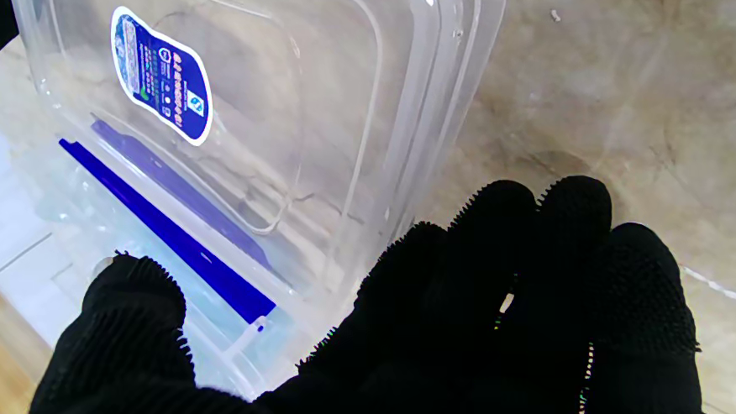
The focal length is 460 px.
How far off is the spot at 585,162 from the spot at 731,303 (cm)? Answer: Best guess: 5.0 cm.
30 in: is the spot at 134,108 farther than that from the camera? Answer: Nope
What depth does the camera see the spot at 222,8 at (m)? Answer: It's 0.175 m away.
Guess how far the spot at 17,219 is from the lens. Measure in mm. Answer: Close to 575 mm.
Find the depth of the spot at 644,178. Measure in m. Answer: It's 0.112 m away.
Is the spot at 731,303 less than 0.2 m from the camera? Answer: Yep
